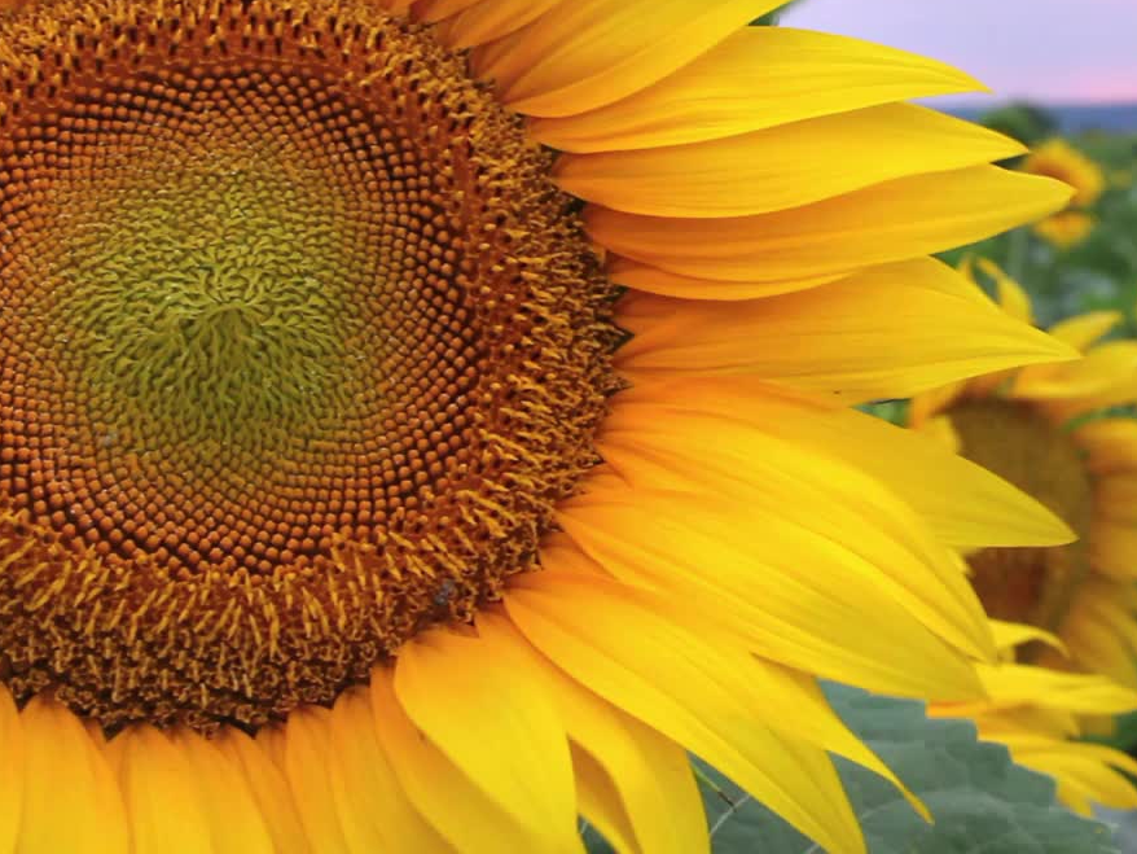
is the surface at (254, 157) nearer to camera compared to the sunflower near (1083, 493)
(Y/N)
Y.
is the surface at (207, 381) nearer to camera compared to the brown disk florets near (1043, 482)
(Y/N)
Y.
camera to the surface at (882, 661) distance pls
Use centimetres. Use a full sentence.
In this image, the depth of the surface at (882, 661) is roughly 76.0 centimetres.
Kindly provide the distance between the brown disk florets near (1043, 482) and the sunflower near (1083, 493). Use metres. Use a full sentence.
From the brown disk florets near (1043, 482) to the sunflower near (1083, 493) it is 0.046 metres.
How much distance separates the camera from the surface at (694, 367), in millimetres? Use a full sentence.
The range from the camera to the surface at (694, 367) is 788 millimetres.
